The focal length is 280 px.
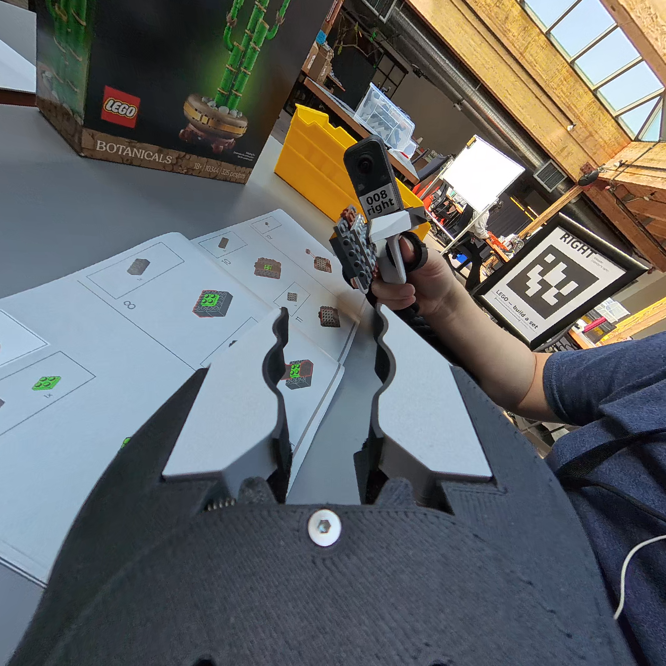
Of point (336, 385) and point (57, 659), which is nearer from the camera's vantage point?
point (57, 659)

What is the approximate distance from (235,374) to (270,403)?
1.9cm

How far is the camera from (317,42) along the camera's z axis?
4674 mm

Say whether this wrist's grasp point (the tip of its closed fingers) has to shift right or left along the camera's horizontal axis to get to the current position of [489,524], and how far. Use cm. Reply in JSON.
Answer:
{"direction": "right", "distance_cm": 3.1}

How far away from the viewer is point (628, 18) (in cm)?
274.0

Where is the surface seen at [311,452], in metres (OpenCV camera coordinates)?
(-0.015, 0.080, 0.188)

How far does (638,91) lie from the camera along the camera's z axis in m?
4.809

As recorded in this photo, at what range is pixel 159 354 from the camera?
166 millimetres

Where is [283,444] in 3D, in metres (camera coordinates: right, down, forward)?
(-0.014, 0.031, 0.078)

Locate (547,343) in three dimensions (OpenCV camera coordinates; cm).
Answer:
(161.9, 8.2, 210.9)

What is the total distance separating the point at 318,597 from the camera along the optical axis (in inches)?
1.67

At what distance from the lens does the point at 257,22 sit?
241 mm

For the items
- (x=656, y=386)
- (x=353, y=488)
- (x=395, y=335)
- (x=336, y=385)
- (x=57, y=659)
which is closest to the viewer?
(x=57, y=659)

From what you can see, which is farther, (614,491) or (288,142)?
(288,142)

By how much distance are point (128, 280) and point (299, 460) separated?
0.520 feet

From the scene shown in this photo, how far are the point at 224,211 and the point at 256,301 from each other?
151 millimetres

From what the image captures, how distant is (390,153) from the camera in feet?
4.775

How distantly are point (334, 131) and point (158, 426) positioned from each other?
0.687 meters

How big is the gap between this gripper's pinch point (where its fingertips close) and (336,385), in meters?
0.095

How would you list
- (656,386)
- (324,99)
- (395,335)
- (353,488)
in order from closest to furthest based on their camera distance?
(395,335), (353,488), (656,386), (324,99)

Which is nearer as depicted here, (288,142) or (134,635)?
(134,635)

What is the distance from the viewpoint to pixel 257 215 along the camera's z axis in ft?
1.151

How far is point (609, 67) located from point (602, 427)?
7.915m

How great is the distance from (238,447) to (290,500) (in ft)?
0.379

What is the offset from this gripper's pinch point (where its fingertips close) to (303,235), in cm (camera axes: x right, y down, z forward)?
(-4.2, -12.5, 24.4)

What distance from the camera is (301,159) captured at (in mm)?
461

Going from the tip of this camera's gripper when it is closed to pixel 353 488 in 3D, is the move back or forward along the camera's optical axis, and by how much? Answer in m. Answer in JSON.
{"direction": "forward", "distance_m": 0.038}
